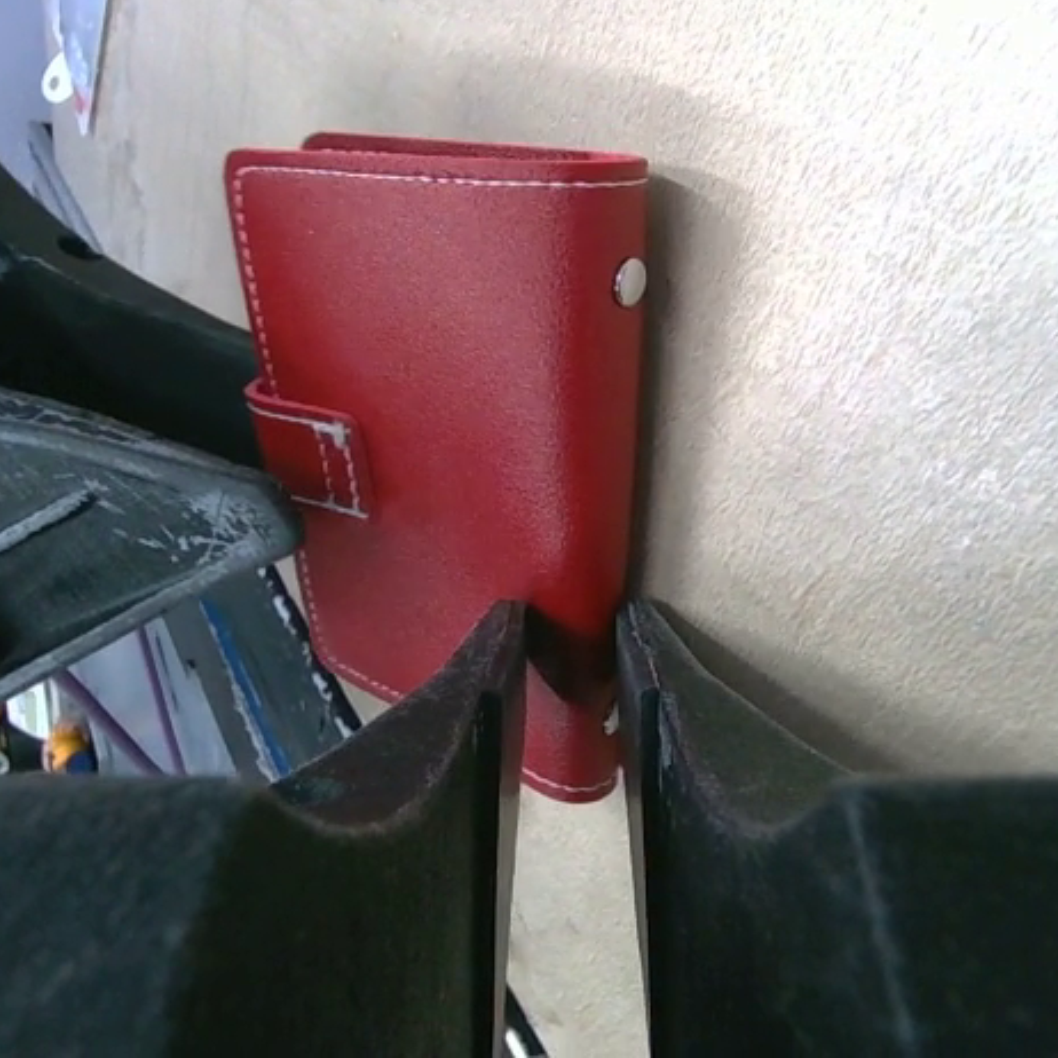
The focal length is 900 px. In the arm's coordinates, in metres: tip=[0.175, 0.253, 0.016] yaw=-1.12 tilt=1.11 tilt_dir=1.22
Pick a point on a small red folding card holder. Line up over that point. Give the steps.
Small red folding card holder: pixel (445, 289)
Where the gripper would land: (573, 616)
Error right in the picture ≈ -0.002 m
Error up in the picture ≈ 0.052 m
Picture right, in the arm's axes = (cos(yaw), sin(yaw)) = (cos(-1.12), sin(-1.12)) = (0.436, -0.900)
Picture up, in the arm's axes = (-sin(yaw), cos(yaw)) = (0.900, 0.436)
Move = error right × picture right + error up × picture up = -0.002 × (0.436, -0.900) + 0.052 × (0.900, 0.436) = (0.046, 0.024) m
Target = tip + move = (0.175, 0.253) + (0.046, 0.024) = (0.221, 0.277) m
Length of the move = √(0.046² + 0.024²) = 0.052 m
Lined up to begin with (within 0.02 m)? 0.052 ≥ 0.02, so no
